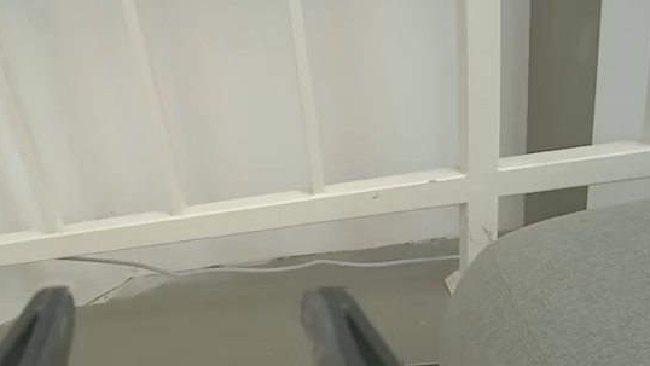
<question>Is the surface at (595, 294) nearer to the camera than the surface at (616, 69), or the other way round?</question>
<answer>the surface at (595, 294)</answer>
<question>Is the surface at (376, 67) nearer to the camera than the surface at (184, 347), or the other way round?</question>
<answer>the surface at (184, 347)</answer>
<question>how far away is the surface at (262, 269) from the camera in this shot
Measure in inches.</question>
<answer>41 inches</answer>
<question>Work out how far the surface at (354, 76) is from the camera's viewpoint. Measure in inches.</question>
<answer>40 inches</answer>
<question>distance camera the surface at (71, 277)
Measure in inches.</question>
<answer>40 inches</answer>
<question>Find the distance between the surface at (71, 277) and the surface at (595, 294). Measure in inches.</question>
<answer>34 inches</answer>
